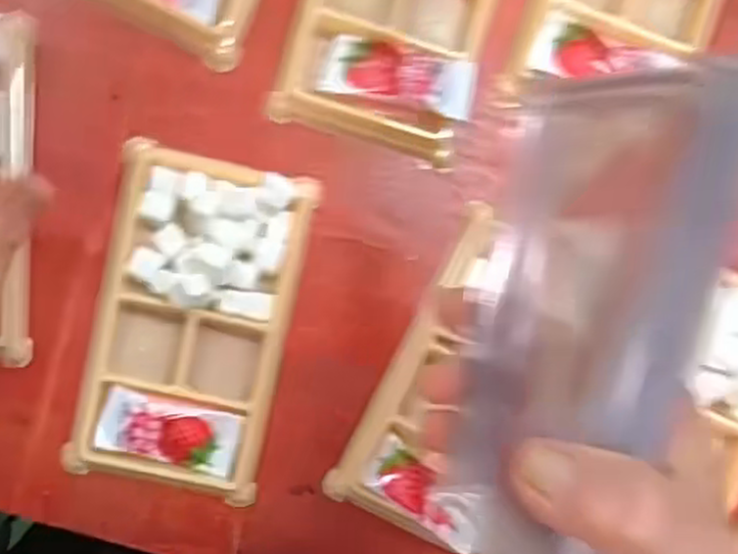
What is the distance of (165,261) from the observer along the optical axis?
30.6 cm

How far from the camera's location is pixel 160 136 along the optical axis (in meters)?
0.322

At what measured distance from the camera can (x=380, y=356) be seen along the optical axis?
330 mm

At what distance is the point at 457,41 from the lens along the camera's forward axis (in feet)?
1.148

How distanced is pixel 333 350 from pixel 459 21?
14.5 cm

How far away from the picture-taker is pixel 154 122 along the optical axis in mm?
323

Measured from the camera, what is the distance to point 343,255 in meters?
0.330

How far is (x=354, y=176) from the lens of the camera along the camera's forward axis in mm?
335

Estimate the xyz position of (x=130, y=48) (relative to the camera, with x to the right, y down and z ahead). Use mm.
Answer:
(-99, -90, 320)

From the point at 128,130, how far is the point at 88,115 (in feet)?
0.056

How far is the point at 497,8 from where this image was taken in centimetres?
36.0

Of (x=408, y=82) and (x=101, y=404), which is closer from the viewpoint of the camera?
(x=101, y=404)

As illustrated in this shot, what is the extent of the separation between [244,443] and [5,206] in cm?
13.1

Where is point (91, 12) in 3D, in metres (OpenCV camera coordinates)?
(-0.113, -0.103, 0.314)

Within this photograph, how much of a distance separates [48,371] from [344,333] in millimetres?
126

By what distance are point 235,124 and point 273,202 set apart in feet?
0.143

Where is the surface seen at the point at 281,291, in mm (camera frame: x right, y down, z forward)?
(-38, 7, 317)

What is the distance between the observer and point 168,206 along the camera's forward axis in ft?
1.011

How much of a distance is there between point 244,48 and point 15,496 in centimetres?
21.0

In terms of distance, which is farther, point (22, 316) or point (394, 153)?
point (394, 153)
